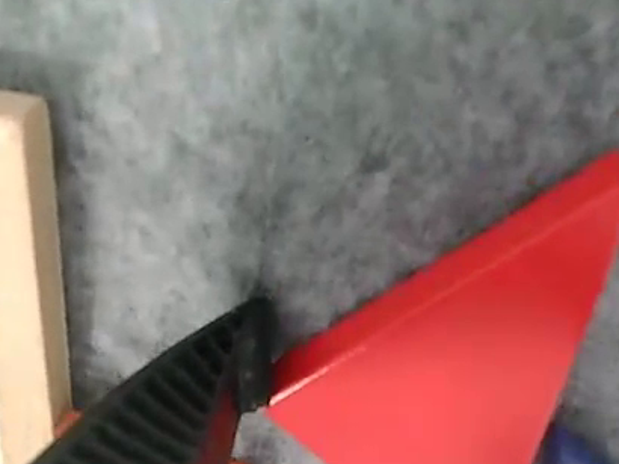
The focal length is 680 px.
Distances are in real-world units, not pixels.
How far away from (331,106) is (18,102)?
0.042 meters

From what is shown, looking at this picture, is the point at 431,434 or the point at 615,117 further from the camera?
the point at 431,434

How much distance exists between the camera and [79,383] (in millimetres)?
124

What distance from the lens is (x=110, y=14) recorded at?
0.091m

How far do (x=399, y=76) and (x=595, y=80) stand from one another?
0.088ft

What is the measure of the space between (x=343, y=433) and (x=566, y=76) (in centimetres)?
6.7

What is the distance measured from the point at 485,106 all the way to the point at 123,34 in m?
0.051

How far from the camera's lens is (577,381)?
121 mm

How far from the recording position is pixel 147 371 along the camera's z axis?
0.101 metres

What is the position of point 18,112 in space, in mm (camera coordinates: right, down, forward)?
(-38, -16, 89)

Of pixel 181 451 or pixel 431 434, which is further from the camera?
pixel 431 434

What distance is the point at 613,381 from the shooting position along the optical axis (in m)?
0.121

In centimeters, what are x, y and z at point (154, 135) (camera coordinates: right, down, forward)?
(-2.2, -1.4, 9.9)

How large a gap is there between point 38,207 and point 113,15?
0.094 ft

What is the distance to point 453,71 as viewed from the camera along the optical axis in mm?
93

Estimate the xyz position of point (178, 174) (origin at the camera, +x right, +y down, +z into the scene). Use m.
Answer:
(-0.020, -0.009, 0.102)

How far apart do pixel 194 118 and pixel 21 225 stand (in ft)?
0.092

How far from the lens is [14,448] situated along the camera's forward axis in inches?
4.73

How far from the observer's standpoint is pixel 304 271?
11.0 cm

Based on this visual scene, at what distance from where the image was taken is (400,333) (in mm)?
105
